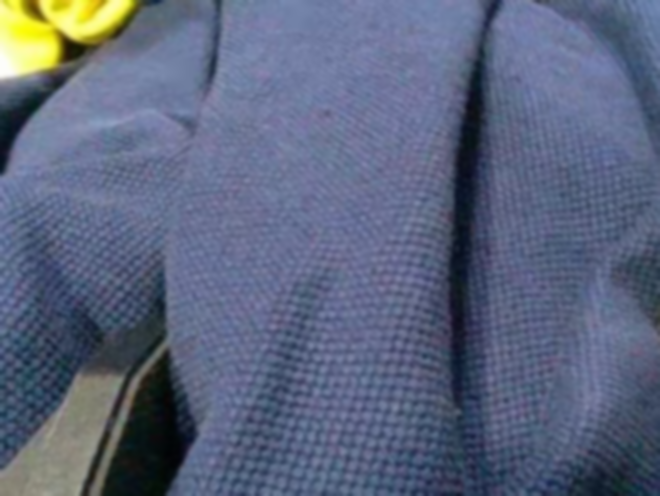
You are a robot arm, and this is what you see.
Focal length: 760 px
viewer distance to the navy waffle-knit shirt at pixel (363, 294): 8.7 centimeters
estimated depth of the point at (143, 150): 11.7 centimeters
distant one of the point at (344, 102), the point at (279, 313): The point at (344, 102)
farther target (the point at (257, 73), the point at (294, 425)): The point at (257, 73)
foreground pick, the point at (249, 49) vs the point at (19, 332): The point at (19, 332)
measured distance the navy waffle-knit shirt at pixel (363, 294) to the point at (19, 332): 4.3 centimeters
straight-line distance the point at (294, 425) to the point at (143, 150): 5.6 centimeters
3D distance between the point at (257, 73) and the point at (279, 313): 5.2 centimeters
